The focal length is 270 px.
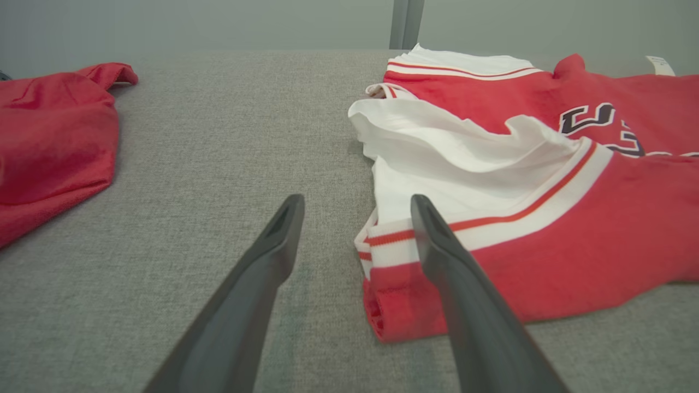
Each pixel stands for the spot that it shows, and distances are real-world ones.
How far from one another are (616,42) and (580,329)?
91.7 centimetres

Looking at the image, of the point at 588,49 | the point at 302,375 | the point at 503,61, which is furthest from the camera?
the point at 588,49

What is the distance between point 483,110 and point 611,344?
16.3 cm

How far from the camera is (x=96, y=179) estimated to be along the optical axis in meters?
0.157

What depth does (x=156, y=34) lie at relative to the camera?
0.584 meters

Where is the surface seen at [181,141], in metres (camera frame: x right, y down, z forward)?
(-0.123, -0.035, 0.193)

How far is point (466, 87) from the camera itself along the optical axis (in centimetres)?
23.1

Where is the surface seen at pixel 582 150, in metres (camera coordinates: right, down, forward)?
(0.129, -0.021, 0.141)

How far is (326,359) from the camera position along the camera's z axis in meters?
0.109

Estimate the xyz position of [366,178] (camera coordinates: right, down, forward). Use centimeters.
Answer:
(1.2, -0.6, 16.9)

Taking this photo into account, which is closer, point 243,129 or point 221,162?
point 221,162

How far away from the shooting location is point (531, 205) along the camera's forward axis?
14.1 cm

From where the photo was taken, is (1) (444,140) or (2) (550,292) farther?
(1) (444,140)

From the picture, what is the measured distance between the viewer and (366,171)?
17.3 cm

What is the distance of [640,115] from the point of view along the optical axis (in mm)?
220

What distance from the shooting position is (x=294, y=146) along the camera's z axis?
0.620 feet

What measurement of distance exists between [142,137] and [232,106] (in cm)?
7.1

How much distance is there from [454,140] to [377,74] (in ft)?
0.485

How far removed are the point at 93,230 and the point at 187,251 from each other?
0.060m

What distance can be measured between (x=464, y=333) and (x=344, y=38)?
67.8 centimetres

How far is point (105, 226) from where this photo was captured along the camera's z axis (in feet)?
0.474

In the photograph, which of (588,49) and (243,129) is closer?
(243,129)

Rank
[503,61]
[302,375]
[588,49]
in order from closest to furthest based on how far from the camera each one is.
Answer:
[302,375], [503,61], [588,49]
